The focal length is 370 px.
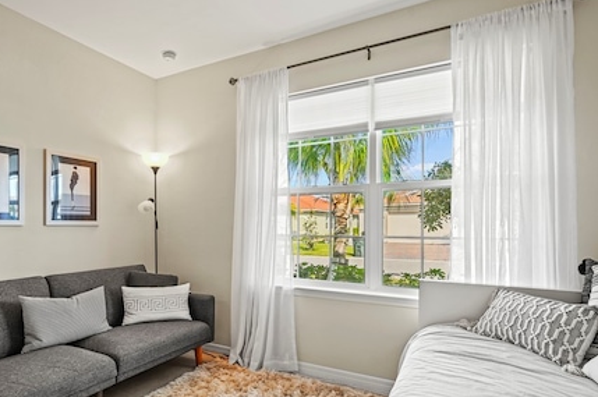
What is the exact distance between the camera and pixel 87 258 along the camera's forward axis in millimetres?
2935

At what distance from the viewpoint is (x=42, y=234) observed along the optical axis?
260 centimetres

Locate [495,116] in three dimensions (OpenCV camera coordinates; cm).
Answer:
(115, -48, 249)

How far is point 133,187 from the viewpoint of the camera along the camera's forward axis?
11.3 ft

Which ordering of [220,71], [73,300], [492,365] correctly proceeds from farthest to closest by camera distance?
[220,71] > [73,300] > [492,365]

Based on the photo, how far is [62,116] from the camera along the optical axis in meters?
2.80

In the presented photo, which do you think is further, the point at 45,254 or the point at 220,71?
the point at 220,71

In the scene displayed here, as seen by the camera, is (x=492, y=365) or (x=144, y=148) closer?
(x=492, y=365)

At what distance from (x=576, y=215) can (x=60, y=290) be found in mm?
3341

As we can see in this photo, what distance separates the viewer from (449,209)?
275 cm

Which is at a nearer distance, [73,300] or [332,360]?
[73,300]

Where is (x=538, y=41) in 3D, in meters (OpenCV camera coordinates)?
(1.35, -0.89, 2.46)

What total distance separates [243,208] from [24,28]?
2107 mm

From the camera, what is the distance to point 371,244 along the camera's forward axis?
9.50 ft

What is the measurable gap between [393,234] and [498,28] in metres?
1.42

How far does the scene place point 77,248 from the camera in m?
2.86

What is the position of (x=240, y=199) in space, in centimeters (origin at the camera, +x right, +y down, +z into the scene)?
(-52, 2, 315)

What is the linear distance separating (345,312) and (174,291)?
4.50ft

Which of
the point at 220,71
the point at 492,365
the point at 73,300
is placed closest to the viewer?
the point at 492,365

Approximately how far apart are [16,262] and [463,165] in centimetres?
312

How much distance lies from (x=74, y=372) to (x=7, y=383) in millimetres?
326

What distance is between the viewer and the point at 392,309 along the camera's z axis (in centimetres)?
269

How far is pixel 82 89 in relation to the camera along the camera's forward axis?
9.81 feet
